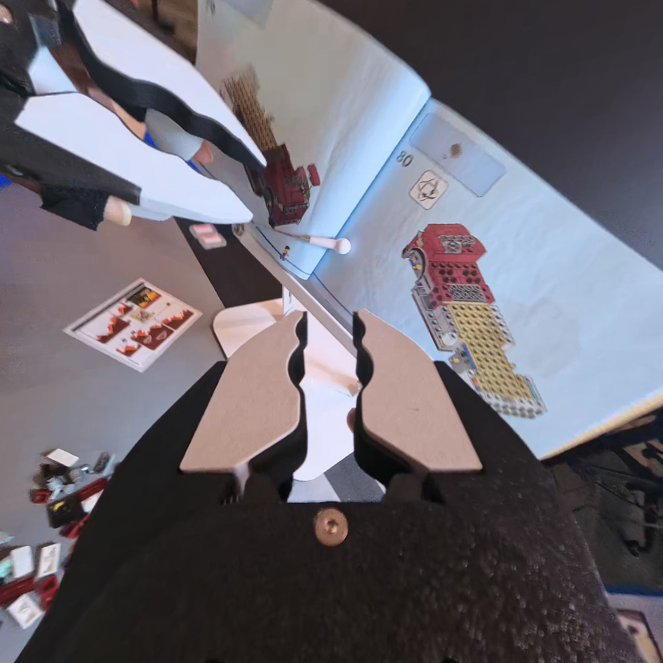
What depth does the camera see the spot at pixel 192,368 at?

~301 mm

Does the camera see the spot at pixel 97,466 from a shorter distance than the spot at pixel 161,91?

no

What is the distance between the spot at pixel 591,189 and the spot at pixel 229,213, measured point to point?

~180 mm

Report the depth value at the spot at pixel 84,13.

~117 mm

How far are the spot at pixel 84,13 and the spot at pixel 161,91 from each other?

~33 mm

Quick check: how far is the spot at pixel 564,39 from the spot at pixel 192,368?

~353 mm

